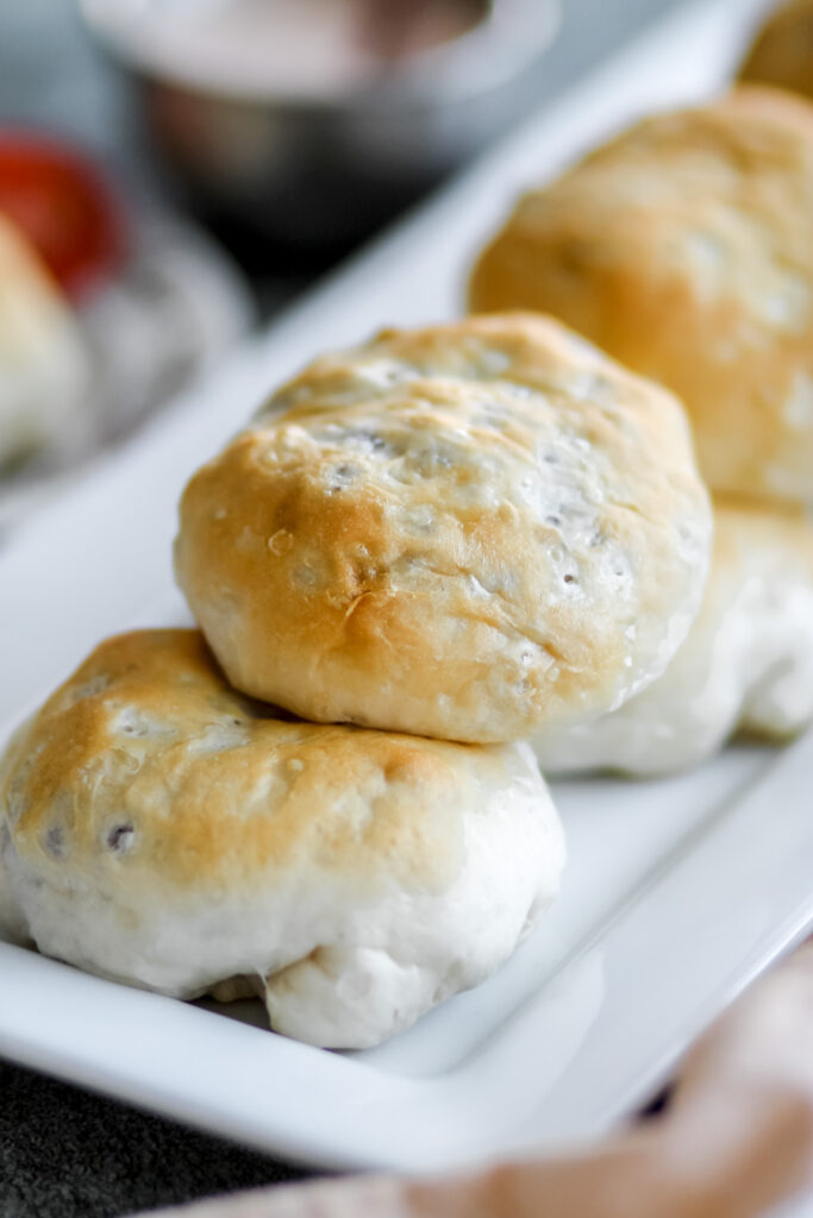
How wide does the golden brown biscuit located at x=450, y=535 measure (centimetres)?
About 7.8 cm.

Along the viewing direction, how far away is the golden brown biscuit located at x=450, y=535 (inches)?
Around 13.1 in.

